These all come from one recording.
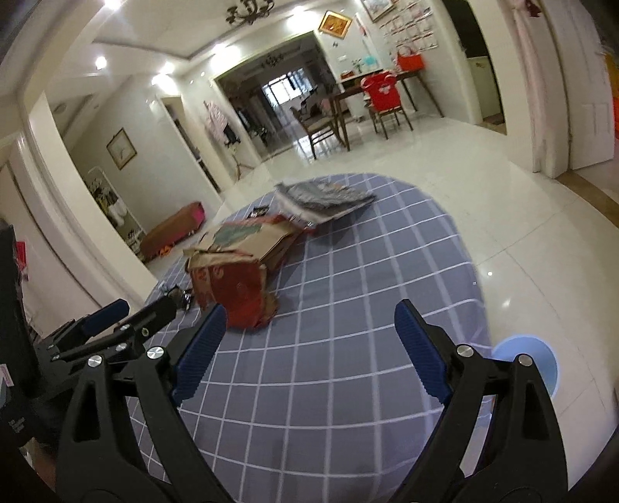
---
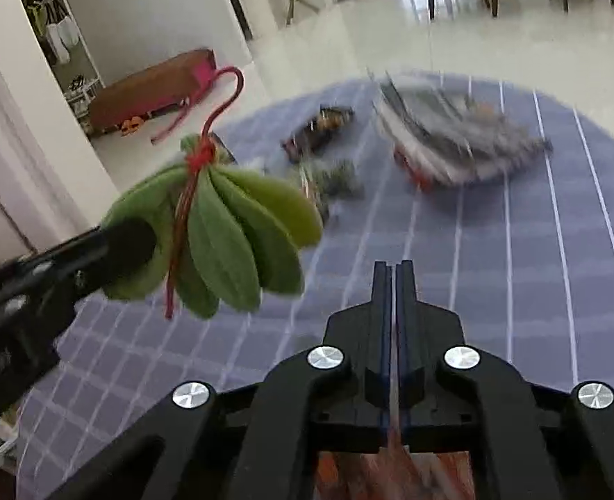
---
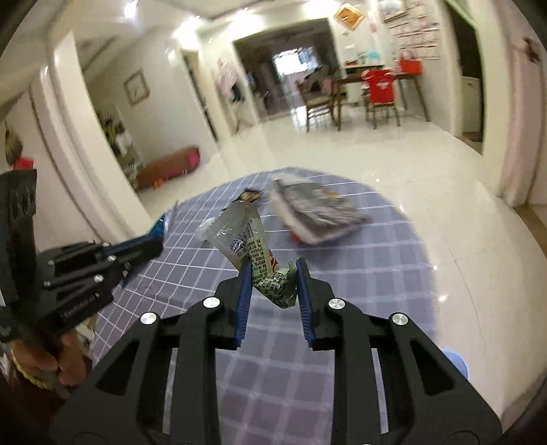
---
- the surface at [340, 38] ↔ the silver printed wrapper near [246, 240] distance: 4.7m
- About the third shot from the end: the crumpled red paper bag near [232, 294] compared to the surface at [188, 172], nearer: the crumpled red paper bag near [232, 294]
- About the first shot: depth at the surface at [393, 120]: 3.0m
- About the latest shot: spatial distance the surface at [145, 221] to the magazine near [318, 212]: 2.0m
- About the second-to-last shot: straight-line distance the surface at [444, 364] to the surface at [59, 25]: 4.2m
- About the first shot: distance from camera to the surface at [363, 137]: 3.0m
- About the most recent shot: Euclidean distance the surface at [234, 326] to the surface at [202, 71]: 4.4m
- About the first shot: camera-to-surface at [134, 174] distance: 2.7m
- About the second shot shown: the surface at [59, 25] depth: 3.0m
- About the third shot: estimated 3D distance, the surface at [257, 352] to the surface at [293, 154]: 2.3m
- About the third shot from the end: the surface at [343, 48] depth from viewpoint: 3.3m
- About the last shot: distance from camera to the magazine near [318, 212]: 0.3m
